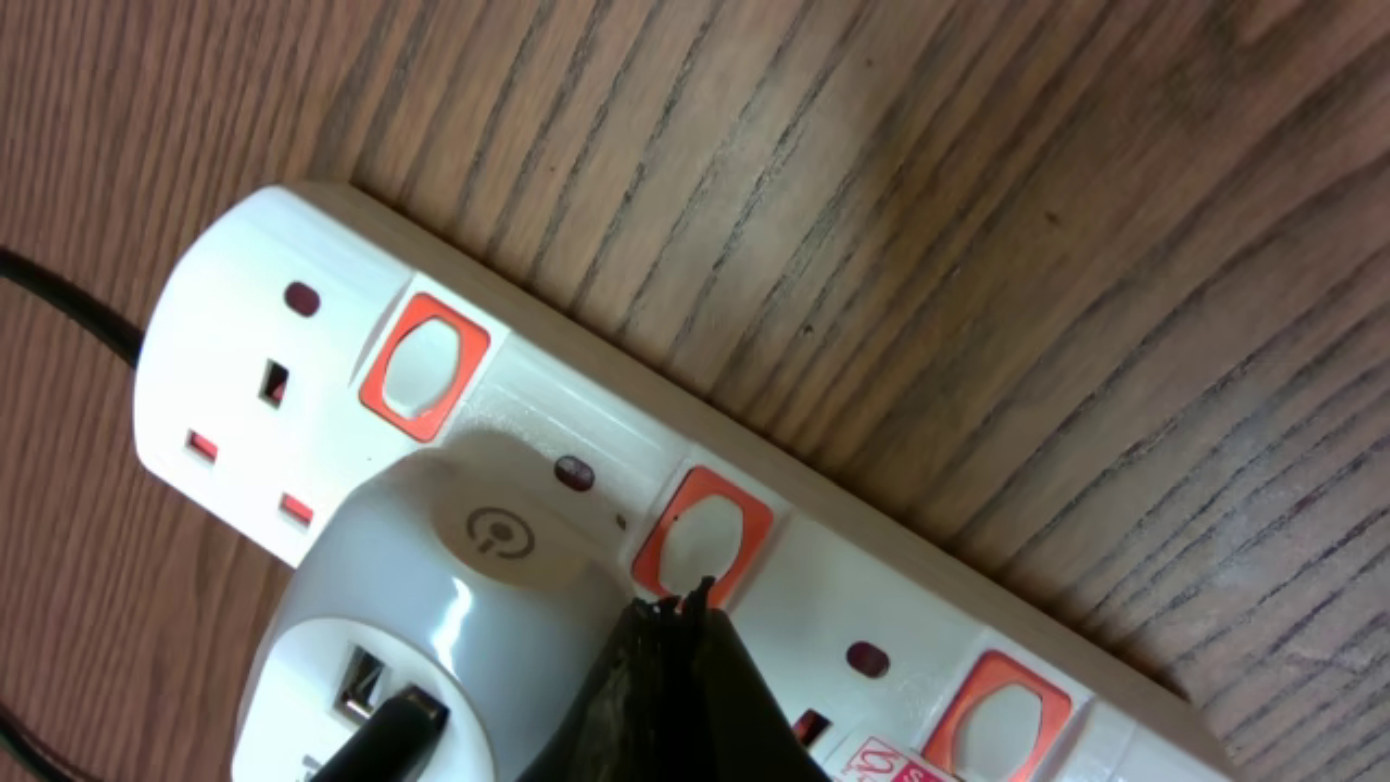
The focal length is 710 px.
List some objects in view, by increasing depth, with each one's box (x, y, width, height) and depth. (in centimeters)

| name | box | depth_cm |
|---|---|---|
| white plug adapter | [232, 447, 400, 335] | 8.4 |
| white power strip | [135, 185, 1096, 597] | 11.7 |

